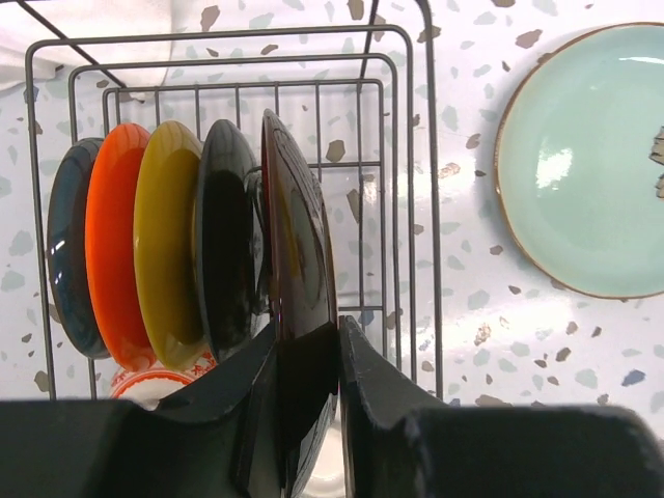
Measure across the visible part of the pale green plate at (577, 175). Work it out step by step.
Real size ≈ 18.5 cm
Edge pixels: (579, 37), (579, 291)
Size in pixels = 291 - 37 = 254 px
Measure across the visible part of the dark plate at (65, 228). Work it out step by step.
Real size ≈ 11.1 cm
Edge pixels: (73, 146), (79, 351)
Size in pixels = √((79 - 73)² + (351 - 146)²) = 205 px
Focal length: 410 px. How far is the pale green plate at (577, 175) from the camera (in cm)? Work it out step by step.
Depth = focal length · real size / size in pixels = 410 · 18.5 / 254 = 29.9 cm
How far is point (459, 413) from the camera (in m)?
0.033
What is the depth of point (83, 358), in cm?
34.2
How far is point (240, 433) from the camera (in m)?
0.071
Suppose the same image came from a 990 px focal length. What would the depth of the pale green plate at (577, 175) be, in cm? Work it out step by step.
Depth = focal length · real size / size in pixels = 990 · 18.5 / 254 = 72.1 cm
